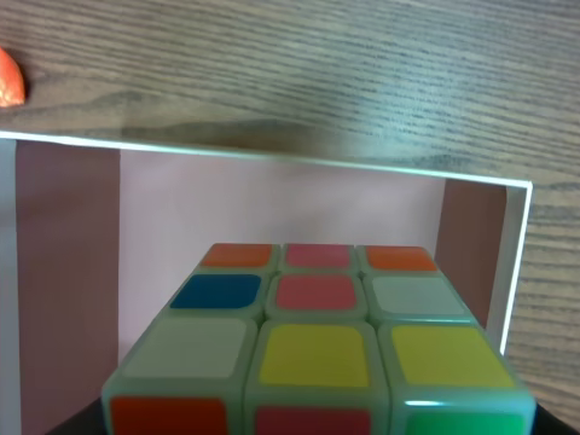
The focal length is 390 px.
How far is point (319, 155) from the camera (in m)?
0.222
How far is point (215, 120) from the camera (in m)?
0.221
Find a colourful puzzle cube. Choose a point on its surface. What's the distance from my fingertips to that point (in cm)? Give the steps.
Where the fingertips would meet: at (311, 359), depth ≈ 9.5 cm
Colourful puzzle cube: at (458, 393), depth ≈ 5.6 cm
Ahead = object depth - fingertip depth = 5.6 - 9.5 = -3.9 cm
Right of the fingertips ≈ 2.1 cm
Down from the fingertips ≈ -0.9 cm
Straight-line distance = √(ahead² + right² + down²) = √((-3.9)² + 2.1² + (-0.9)²) = 4.5 cm
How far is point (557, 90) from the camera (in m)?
0.211
